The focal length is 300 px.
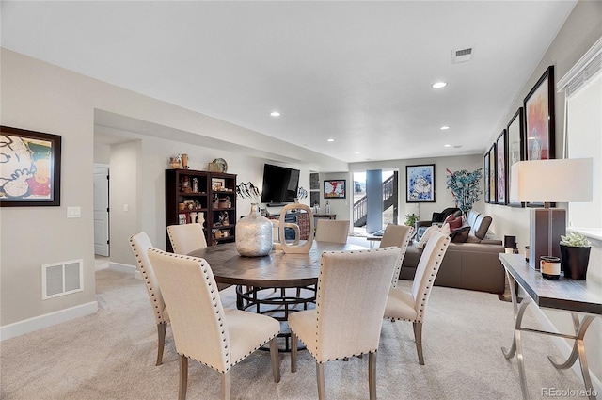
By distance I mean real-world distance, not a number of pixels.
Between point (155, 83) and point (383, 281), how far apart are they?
312 cm

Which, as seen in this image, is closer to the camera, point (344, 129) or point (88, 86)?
point (88, 86)

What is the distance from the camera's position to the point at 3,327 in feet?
8.38

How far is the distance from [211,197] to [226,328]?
160 inches

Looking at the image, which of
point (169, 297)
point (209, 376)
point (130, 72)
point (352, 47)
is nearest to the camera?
point (169, 297)

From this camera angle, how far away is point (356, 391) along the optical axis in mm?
1825

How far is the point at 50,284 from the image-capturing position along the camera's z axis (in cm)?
286

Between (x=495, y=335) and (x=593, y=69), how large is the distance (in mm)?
2114

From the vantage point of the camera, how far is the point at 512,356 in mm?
2174

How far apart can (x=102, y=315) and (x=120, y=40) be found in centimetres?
266

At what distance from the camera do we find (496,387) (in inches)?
73.4

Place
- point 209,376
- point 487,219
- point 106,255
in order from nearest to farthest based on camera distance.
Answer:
point 209,376, point 487,219, point 106,255

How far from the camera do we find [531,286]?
1.45m

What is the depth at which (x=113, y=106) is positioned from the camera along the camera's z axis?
3.29 meters

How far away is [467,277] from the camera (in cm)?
383

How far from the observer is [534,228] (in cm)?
180

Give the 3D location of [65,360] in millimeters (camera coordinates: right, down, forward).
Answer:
(-1748, 1193, 2207)

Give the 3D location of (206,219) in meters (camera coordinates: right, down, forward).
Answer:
(-1.67, 0.35, 5.25)

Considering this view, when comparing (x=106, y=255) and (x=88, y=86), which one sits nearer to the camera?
(x=88, y=86)

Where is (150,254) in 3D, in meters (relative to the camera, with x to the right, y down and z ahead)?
(-0.78, 0.28, 1.54)

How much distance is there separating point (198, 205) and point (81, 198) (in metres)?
2.12

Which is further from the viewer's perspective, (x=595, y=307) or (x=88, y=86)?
(x=88, y=86)

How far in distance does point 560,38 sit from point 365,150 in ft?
17.0
